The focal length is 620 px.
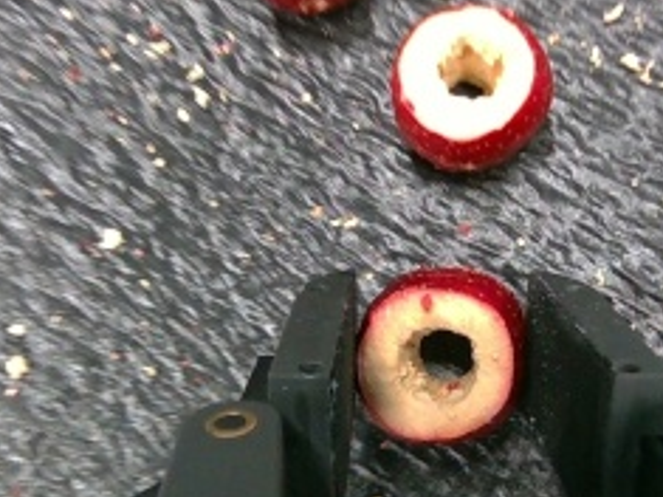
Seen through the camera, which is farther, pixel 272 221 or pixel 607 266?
pixel 272 221

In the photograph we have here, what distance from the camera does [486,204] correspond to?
4.90 inches

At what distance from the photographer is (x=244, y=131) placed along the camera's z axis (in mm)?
140

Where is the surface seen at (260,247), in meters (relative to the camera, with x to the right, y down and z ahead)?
(-0.015, 0.000, 0.136)

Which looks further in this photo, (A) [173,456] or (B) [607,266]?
(B) [607,266]

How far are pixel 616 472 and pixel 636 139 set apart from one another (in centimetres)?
7.4

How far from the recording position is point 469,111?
11.0cm

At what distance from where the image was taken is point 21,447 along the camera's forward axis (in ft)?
0.431

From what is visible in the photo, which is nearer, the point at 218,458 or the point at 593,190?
the point at 218,458

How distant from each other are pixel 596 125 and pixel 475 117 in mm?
30

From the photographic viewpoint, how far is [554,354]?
0.274 ft

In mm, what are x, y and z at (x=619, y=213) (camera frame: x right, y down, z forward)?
(57, -7, 116)

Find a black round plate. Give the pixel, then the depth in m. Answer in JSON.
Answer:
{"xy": [77, 210], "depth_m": 0.144}

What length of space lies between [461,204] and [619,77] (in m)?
0.041

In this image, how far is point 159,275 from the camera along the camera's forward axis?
13.9cm

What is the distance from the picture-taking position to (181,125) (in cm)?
14.3

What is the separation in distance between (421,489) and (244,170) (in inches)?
3.04

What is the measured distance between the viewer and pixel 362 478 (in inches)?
4.75
